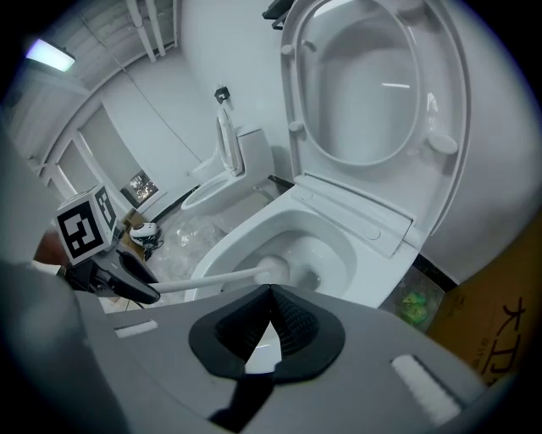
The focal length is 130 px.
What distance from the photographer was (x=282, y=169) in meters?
1.08

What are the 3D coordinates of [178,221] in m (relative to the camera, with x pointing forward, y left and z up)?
(1.677, 1.378, -0.035)

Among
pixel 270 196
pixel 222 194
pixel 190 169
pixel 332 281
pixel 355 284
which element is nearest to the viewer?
pixel 355 284

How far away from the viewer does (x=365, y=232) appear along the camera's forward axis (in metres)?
0.21

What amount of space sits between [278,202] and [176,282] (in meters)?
0.33

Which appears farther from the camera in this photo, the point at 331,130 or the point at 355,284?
the point at 331,130

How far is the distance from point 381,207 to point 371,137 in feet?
0.47

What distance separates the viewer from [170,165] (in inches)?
73.91

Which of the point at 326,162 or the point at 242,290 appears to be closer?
the point at 242,290

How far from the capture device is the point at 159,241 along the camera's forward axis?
148.7cm

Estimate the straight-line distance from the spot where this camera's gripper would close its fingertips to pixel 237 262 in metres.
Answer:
0.28

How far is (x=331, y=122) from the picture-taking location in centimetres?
25.2

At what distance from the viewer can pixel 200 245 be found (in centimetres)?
109.2

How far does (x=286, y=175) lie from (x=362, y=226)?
95.0 cm

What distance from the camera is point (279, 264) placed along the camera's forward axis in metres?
0.36

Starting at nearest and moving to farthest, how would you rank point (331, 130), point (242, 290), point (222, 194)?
point (242, 290) < point (331, 130) < point (222, 194)

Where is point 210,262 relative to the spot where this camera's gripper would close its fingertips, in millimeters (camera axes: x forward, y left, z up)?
(206, 152, -61)

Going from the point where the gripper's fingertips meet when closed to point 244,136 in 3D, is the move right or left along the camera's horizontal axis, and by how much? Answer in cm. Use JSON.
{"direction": "left", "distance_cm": 14.2}

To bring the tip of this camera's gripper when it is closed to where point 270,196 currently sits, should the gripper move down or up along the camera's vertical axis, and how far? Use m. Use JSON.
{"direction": "up", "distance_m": 0.161}

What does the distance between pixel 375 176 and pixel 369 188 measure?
0.03m

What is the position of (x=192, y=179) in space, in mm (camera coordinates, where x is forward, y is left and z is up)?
(2181, 1491, 770)

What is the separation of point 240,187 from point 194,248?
0.76 m

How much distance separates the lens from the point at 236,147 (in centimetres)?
68.6

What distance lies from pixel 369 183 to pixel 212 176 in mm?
1757

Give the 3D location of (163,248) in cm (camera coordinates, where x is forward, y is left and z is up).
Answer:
(130.3, 132.4, -36.7)

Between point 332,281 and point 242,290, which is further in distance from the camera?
point 332,281

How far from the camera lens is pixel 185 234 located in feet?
4.34
